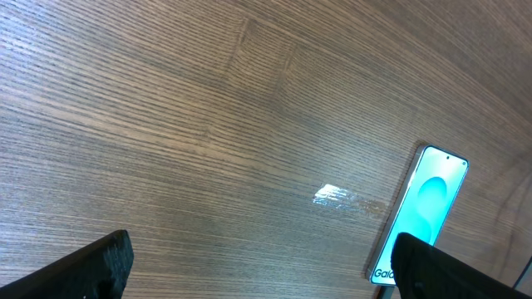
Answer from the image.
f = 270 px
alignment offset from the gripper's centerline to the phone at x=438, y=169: 7 in right, then 2 in down
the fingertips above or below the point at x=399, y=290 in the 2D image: above
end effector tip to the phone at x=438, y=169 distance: 9 in
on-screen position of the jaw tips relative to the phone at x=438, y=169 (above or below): below
